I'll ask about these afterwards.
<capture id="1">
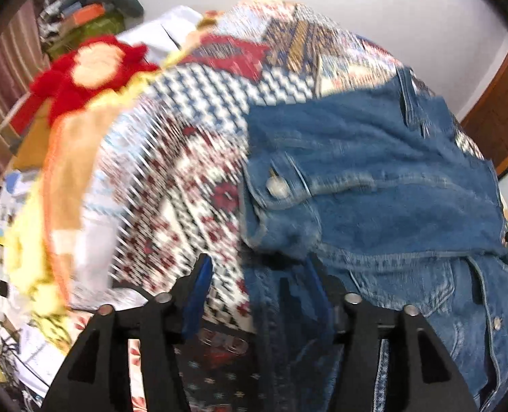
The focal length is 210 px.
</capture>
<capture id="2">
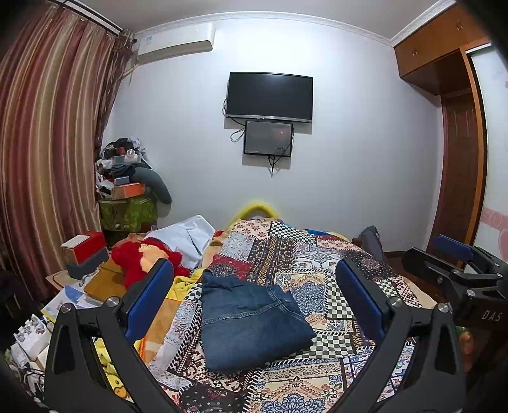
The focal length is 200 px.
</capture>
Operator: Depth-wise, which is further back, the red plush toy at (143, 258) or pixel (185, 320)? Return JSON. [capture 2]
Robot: {"answer": "red plush toy at (143, 258)"}
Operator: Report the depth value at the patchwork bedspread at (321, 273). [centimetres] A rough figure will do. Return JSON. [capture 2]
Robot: {"answer_cm": 60}
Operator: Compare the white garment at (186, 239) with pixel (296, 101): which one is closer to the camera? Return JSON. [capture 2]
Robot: {"answer": "white garment at (186, 239)"}
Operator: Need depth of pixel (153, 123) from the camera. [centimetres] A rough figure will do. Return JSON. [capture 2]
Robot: {"answer_cm": 164}
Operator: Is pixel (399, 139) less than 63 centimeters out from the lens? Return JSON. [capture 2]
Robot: {"answer": false}
